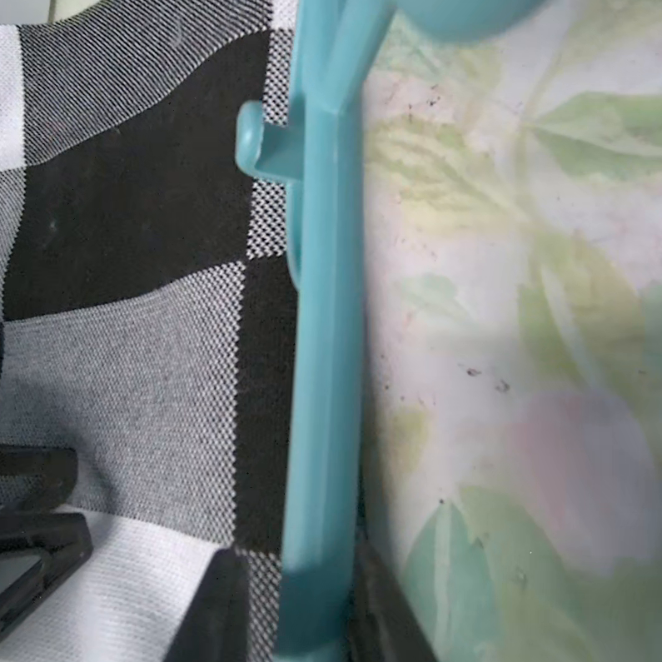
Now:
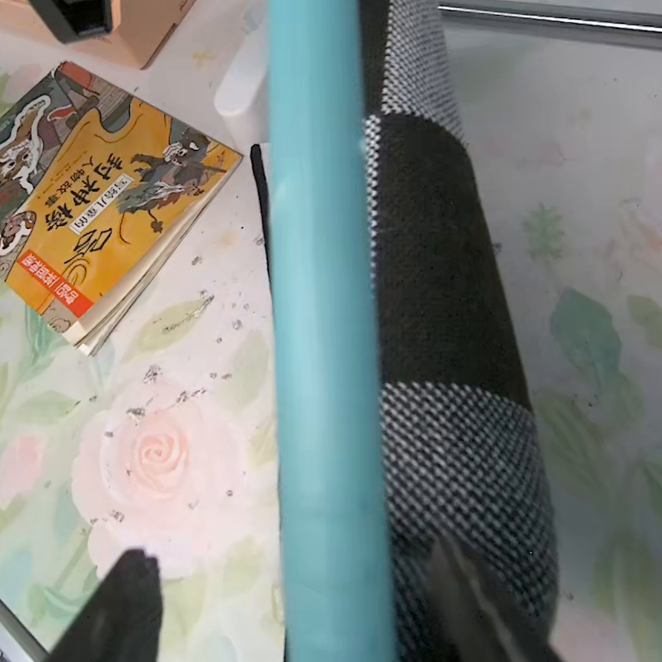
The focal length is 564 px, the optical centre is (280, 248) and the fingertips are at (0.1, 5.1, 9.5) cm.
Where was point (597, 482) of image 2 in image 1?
[479, 198]
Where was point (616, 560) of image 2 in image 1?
[549, 287]
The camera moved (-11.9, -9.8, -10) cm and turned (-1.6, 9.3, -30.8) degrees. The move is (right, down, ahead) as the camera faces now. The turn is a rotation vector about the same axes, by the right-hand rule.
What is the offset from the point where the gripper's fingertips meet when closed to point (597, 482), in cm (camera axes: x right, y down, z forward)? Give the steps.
In image 1: (479, 198)
Lens distortion: small, but non-square pixels can throw off triangulation
Estimated depth ≈ 26.7 cm
Right of the camera ≈ 15.0 cm
Down from the camera ≈ 10.3 cm
From the fingertips = (right, down, depth) − fingertips = (15.0, 10.3, 26.7) − (0.1, 5.1, 9.5) = (14.9, 5.2, 17.2) cm
Would the fingertips close on that exact spot? no
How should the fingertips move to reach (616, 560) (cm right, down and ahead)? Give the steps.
In image 1: (549, 287)
Lens distortion: small
Corrected for the turn = (549, 287) rotated by (1.6, -9.3, 30.8) degrees = (398, 371)
Disparity in x = 398 − 616 = -218 px
Pixels from centre = 398 − 280 = 118 px
Depth = (focal length × move right − pixels from centre × move ahead) / disparity = (564 × (-11.9) − 118 × (-10)) / (-218) = (-6711.6 − (-1180)) / (-218) = -5531.6 / (-218) = 25.4 cm
Right of the camera ≈ 15.2 cm
Down from the camera ≈ 13.1 cm
From the fingertips = (right, down, depth) − fingertips = (15.2, 13.1, 25.4) − (0.1, 5.1, 9.5) = (15.1, 8.0, 15.9) cm
Would the fingertips close on that exact spot? no
